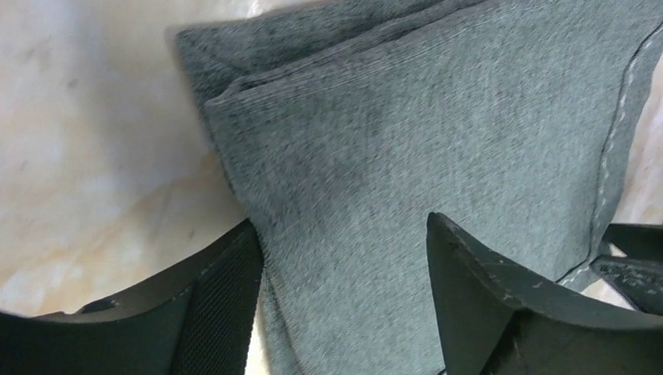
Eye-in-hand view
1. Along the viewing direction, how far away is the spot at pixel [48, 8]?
Estimated at 9.8 cm.
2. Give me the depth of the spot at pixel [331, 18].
Close to 13.3 cm.
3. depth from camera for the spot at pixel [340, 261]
Looks like 17.5 cm.
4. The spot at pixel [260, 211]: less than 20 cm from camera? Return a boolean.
True
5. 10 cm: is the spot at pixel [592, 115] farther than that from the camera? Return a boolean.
True
